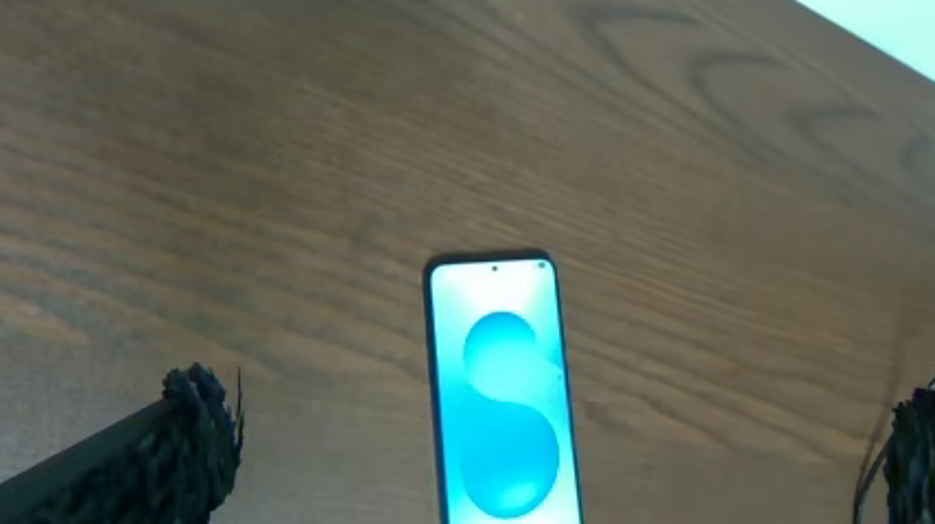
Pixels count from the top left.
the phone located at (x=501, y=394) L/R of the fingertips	left
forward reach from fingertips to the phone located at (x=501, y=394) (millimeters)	209
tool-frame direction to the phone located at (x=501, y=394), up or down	down
